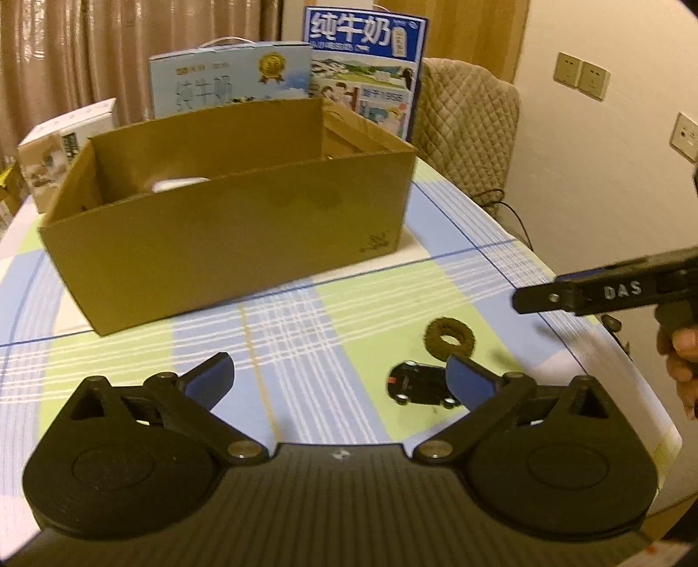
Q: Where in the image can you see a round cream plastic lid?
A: I can't spot any round cream plastic lid.
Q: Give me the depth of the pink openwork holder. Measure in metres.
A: This image doesn't seem to have a pink openwork holder in it.
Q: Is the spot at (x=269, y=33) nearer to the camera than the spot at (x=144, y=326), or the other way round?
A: The spot at (x=144, y=326).
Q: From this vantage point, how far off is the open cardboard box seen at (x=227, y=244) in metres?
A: Around 0.255 meters.
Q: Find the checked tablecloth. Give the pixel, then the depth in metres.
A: (x=306, y=323), 0.291 meters
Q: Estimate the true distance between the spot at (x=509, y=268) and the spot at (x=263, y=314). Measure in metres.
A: Around 0.299 meters.
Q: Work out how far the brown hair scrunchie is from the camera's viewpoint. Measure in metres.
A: Around 0.287 meters.
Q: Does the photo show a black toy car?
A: Yes.
